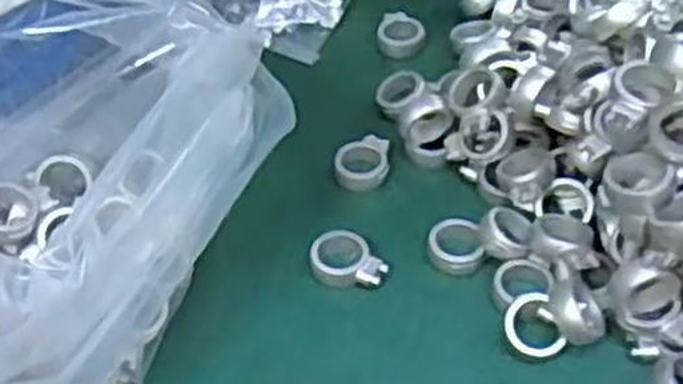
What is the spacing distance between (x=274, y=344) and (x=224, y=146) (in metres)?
0.086

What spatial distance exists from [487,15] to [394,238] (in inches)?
6.43

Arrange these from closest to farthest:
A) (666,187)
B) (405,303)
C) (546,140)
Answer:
(666,187) < (405,303) < (546,140)

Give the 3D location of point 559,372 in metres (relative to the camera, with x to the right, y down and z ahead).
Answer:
(0.088, 0.073, 0.385)

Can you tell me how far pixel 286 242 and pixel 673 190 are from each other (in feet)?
0.548

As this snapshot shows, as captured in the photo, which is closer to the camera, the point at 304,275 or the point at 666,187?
the point at 666,187

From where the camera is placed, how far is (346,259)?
41.8 cm

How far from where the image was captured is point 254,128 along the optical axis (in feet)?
1.288

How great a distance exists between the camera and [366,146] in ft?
1.532

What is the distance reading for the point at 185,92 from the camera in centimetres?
37.6

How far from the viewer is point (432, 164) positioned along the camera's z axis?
465mm

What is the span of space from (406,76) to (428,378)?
0.562 ft

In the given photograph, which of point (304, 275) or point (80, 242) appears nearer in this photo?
point (80, 242)

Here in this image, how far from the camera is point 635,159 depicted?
0.377 meters

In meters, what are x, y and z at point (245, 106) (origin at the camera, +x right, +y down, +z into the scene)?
(-0.039, -0.035, 0.387)

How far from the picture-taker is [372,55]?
1.761 ft

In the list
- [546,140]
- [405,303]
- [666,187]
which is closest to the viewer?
[666,187]

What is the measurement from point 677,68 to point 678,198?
4.9 centimetres

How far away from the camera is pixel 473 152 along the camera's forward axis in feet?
1.500

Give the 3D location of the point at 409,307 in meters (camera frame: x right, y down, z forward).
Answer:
(0.029, 0.049, 0.408)

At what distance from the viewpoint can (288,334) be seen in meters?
0.401

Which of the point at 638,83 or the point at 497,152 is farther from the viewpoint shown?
the point at 497,152

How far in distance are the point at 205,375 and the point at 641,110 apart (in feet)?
0.657
